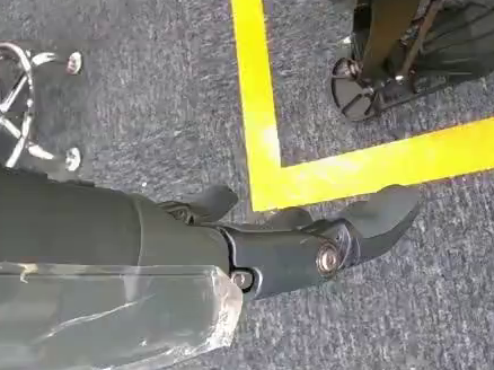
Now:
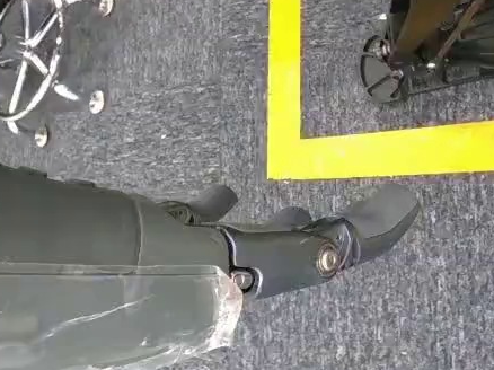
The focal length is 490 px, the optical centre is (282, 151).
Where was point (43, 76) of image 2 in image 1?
[16, 139]
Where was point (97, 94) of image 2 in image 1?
[73, 151]
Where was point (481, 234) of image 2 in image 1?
[470, 235]
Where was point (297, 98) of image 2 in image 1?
[273, 129]
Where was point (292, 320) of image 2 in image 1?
[295, 353]
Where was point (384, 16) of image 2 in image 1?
[347, 39]
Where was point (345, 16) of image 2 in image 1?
[311, 44]
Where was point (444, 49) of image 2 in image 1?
[409, 60]
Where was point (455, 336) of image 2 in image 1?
[461, 343]
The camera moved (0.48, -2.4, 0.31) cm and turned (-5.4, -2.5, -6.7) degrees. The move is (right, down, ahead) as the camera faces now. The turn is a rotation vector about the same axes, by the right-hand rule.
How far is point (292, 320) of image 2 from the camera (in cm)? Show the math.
Match in image 1: (295, 353)
Lens distortion: small
Corrected for the turn = (295, 353) rotated by (5.4, 2.5, 6.7) degrees = (295, 302)
Parallax in y = 302 - 320 = -18 px
Pixels from centre = 302 - 151 = 151 px
Depth = (focal length * move down - pixels from centre * move ahead) / parallax = (490 * (-2.4) - 151 * 0.31) / (-18) = (-1176 - 46.81) / (-18) = -1222.81 / (-18) = 67.9 cm
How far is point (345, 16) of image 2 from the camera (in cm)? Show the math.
Match in image 1: (311, 44)
Lens distortion: small
Corrected for the turn = (311, 44) rotated by (5.4, 2.5, 6.7) degrees = (349, 0)
Parallax in y = 0 - 16 = -16 px
Pixels from centre = 0 - 151 = -151 px
Depth = (focal length * move down - pixels from centre * move ahead) / parallax = (490 * (-2.4) - (-151) * 0.31) / (-16) = (-1176 - (-46.81)) / (-16) = -1129.19 / (-16) = 70.6 cm
